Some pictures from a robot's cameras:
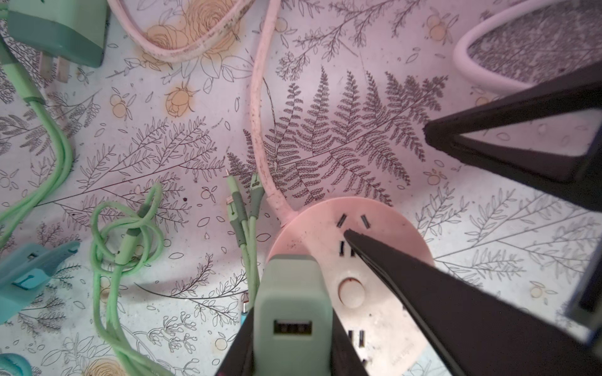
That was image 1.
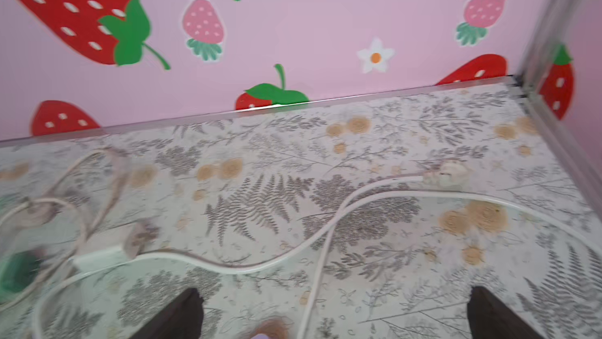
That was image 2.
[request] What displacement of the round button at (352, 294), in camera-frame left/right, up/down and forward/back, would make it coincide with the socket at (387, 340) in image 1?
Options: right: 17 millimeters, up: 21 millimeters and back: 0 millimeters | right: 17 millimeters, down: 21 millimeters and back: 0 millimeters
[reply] right: 17 millimeters, down: 21 millimeters and back: 0 millimeters
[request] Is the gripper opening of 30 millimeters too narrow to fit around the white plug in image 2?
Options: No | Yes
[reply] Yes
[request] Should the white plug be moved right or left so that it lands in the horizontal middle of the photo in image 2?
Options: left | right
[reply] right
